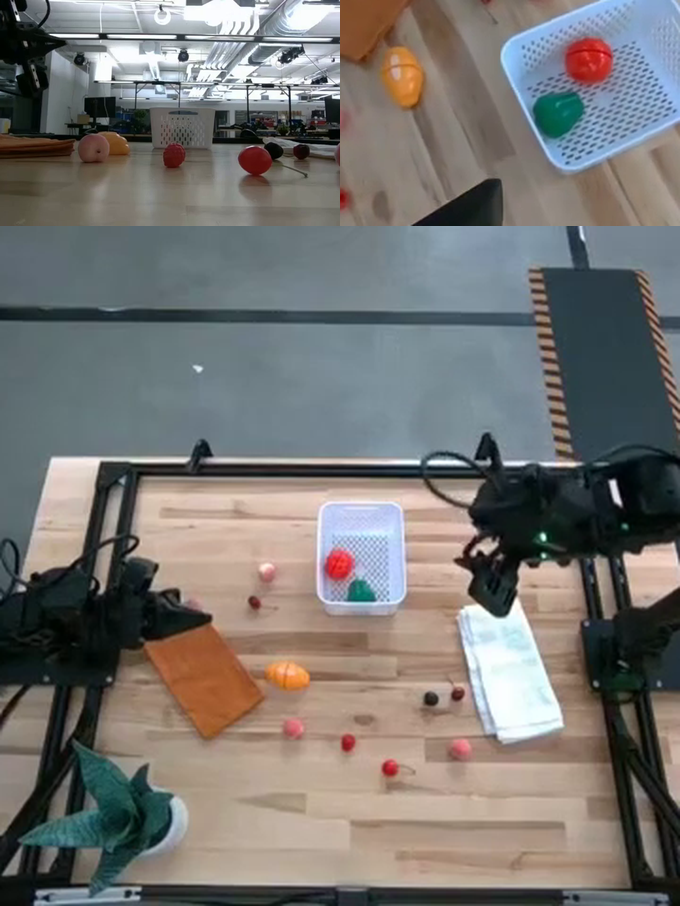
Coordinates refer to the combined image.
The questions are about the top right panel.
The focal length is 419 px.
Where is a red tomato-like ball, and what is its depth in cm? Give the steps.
Position in the image: (588, 61)
Edges: (565, 61), (612, 61)
Size in pixels = 612 - 565 = 47 px
Actual size ≈ 5.2 cm
Distance from the camera = focal length * actual size / size in pixels = 419 * 5.2 / 47 = 46.4 cm
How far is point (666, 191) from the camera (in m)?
0.465
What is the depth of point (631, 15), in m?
0.480
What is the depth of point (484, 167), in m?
0.462
